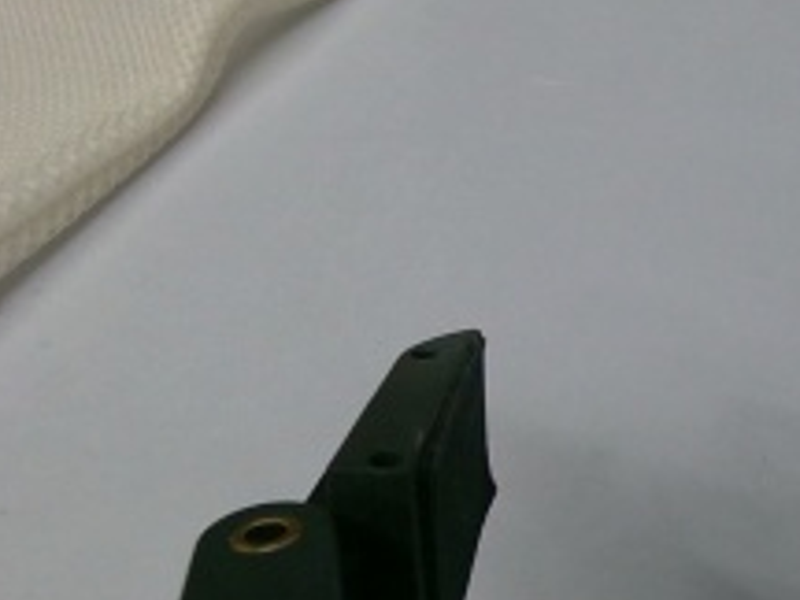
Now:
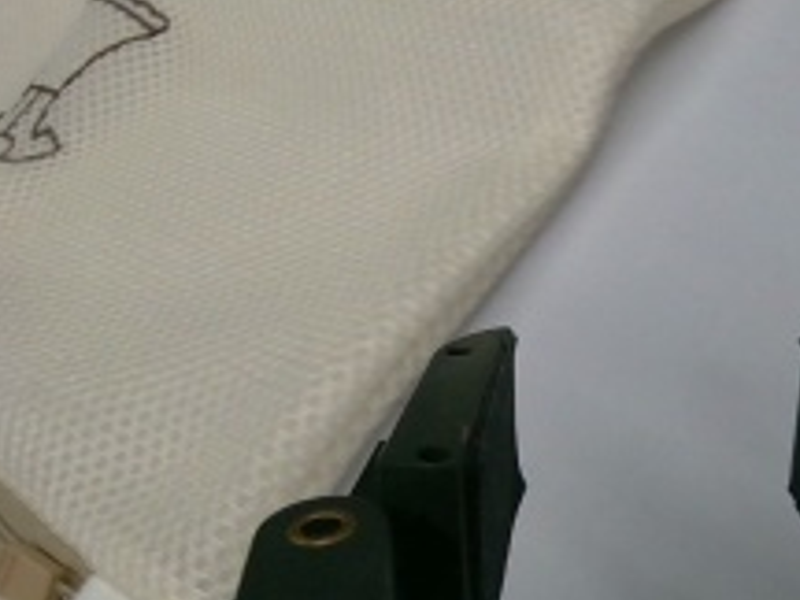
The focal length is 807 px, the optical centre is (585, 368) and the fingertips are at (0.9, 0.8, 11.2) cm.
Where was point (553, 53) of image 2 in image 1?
[160, 20]
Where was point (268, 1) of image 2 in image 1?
out of view
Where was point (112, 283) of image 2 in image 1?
out of view
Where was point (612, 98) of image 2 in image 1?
[219, 59]
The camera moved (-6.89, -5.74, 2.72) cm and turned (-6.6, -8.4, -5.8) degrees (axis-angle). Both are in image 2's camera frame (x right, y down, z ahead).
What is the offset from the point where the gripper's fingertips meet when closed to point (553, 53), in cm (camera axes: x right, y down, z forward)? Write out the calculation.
Match in image 1: (160, 20)
Lens distortion: small
With the camera's turn undone = (160, 20) rotated by (6.6, 8.4, 5.8) degrees = (322, -107)
Disparity in x = 322 − 553 = -231 px
Pixels from centre = 322 − 585 = -263 px
Depth = (focal length × move right − pixels from centre × move ahead) / disparity = (807 × (-6.89) − (-263) × 2.72) / (-231) = (-5560.23 − (-715.36)) / (-231) = -4844.87 / (-231) = 21.0 cm
Right of the camera = (x − centre x) × depth / focal length = (553 − 585) × 21.0 / 807 = -0.8 cm
Down from the camera = (y − centre y) × depth / focal length = (53 − 368) × 21.0 / 807 = -8.2 cm
From the fingertips = (right, down, depth) − fingertips = (-0.8, -8.2, 21.0) − (0.9, 0.8, 11.2) = (-1.7, -9.0, 9.8) cm
Is that point where the fingertips would close? no
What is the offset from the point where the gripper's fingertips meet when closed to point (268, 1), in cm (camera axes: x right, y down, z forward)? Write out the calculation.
Match in image 1: out of view, so can't triangulate
Depth by eye ≈ 25.0 cm
Right of the camera ≈ -9.9 cm
Down from the camera ≈ -11.5 cm
From the fingertips = (right, down, depth) − fingertips = (-9.9, -11.5, 25.0) − (0.9, 0.8, 11.2) = (-10.8, -12.3, 13.8) cm
Is that point where the fingertips would close? no
